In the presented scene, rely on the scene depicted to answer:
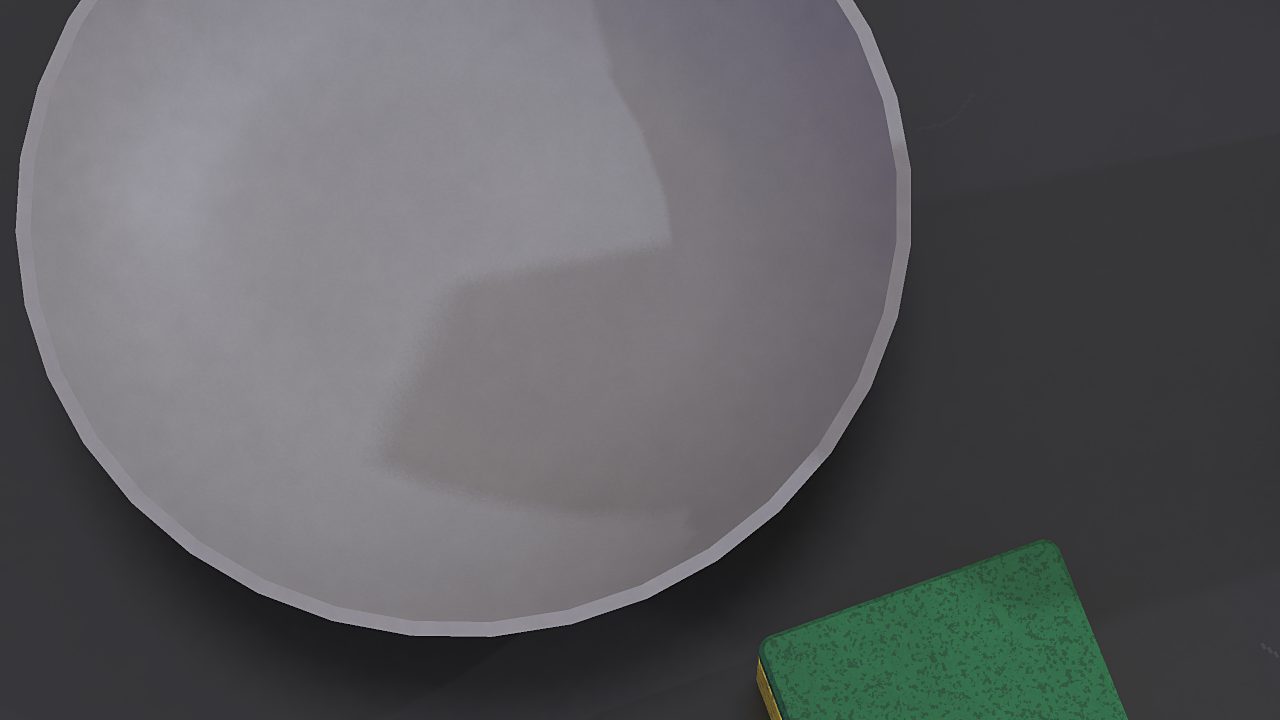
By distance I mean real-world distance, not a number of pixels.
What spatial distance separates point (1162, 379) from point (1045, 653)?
0.252 feet

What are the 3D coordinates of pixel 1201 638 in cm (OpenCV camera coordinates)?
(11.6, 5.7, 88.1)

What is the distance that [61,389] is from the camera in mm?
857

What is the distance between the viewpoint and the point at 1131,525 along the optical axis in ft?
2.92

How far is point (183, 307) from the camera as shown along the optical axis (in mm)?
893

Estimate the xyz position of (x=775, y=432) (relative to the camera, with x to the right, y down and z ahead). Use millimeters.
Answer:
(28, 15, 871)

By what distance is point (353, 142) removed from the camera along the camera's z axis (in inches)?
35.82

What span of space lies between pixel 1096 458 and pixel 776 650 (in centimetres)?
8.8

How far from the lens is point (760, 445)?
0.87 meters

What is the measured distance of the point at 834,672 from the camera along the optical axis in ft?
2.79

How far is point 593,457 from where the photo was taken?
888mm

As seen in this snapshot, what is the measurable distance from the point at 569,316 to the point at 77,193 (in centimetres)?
10.6

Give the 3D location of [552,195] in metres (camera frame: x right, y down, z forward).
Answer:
(-0.019, -0.035, 0.906)

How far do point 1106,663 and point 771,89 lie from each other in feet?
0.46

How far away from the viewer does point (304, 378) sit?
894mm

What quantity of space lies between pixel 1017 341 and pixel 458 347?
118mm

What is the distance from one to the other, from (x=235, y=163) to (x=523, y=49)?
6.6cm

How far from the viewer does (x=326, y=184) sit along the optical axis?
90.7 cm

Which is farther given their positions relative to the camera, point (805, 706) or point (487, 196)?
point (487, 196)
